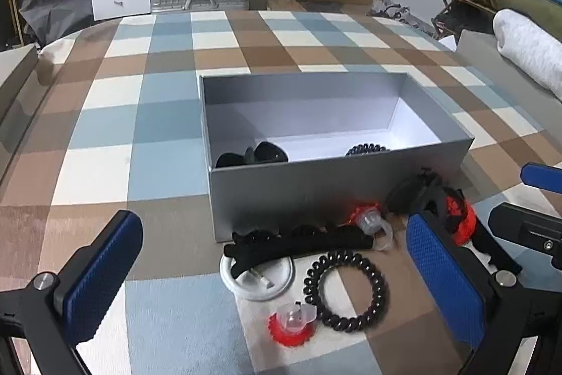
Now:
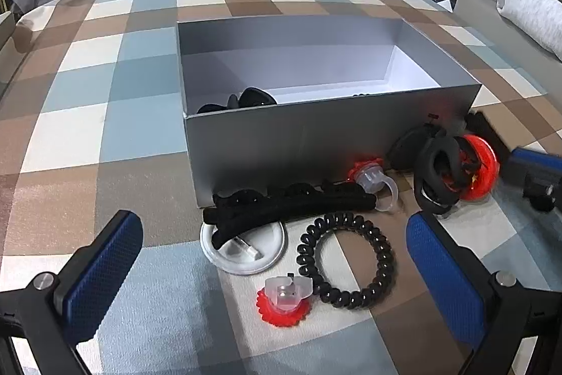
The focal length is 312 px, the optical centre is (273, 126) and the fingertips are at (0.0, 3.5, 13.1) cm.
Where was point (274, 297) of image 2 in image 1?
[284, 321]
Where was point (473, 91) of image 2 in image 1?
[466, 145]
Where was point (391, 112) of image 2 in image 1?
[389, 167]
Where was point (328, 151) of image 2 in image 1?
[332, 198]
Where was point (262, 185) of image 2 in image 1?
[274, 226]
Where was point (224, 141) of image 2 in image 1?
[243, 190]
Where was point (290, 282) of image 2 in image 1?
[297, 308]
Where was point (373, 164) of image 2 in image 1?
[372, 209]
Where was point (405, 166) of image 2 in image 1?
[401, 210]
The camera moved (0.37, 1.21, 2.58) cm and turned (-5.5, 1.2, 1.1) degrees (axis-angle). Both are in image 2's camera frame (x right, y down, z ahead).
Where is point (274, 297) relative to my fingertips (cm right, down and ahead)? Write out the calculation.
Match in image 1: (284, 321)
Lens distortion: too large to triangulate
Estimated depth ≈ 11.9 cm
Right of the camera ≈ 0.1 cm
Down from the camera ≈ 7.3 cm
From the fingertips = (right, down, depth) - fingertips = (0.1, 7.3, 11.9) - (0.0, 3.5, 13.1) = (0.1, 3.8, -1.2) cm
Between the fingers? no
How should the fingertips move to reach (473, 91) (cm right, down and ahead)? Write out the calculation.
Match in image 1: (466, 145)
Lens distortion: too large to triangulate
Estimated depth ≈ 16.7 cm
Right of the camera ≈ 12.7 cm
Down from the camera ≈ -2.3 cm
From the fingertips = (right, down, depth) - fingertips = (12.7, -2.3, 16.7) - (0.0, 3.5, 13.1) = (12.7, -5.8, 3.6) cm
Between the fingers? no
